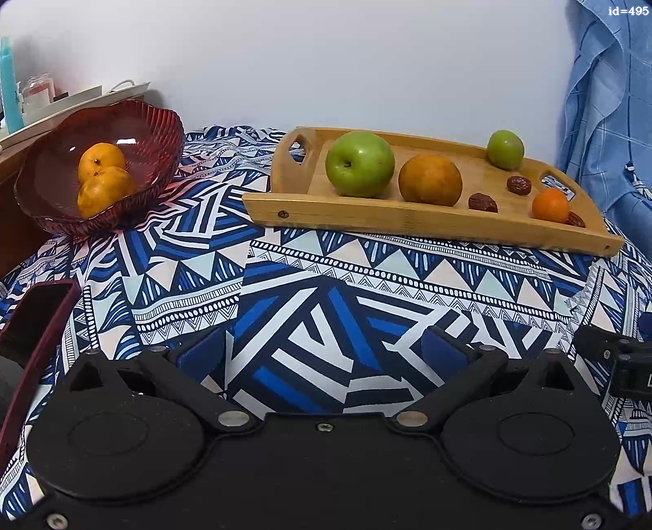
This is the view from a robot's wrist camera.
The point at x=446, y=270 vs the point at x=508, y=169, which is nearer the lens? the point at x=446, y=270
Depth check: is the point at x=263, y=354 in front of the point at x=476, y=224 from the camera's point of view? yes
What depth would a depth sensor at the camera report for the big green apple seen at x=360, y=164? ~0.224 m
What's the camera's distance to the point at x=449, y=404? ~0.064 m
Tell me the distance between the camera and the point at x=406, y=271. ~0.196 m
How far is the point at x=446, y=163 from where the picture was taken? ~0.210 m
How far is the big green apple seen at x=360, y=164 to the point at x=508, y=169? ~0.292 m
